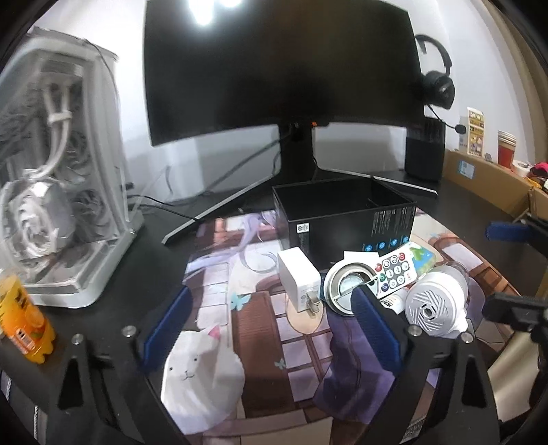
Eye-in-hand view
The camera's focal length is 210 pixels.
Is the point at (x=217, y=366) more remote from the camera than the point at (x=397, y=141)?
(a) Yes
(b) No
(b)
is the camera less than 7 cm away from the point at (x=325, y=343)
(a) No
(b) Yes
(a)
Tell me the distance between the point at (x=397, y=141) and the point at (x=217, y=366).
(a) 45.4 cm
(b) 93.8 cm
(b)
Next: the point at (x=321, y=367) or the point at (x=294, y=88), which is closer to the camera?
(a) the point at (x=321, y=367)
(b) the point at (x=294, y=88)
(a)
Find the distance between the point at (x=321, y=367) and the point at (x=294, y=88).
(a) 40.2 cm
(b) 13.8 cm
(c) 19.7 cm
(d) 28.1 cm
(a)
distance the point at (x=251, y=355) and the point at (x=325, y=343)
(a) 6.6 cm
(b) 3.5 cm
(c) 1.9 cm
(a)
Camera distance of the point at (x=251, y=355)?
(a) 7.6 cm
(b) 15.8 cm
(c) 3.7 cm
(b)
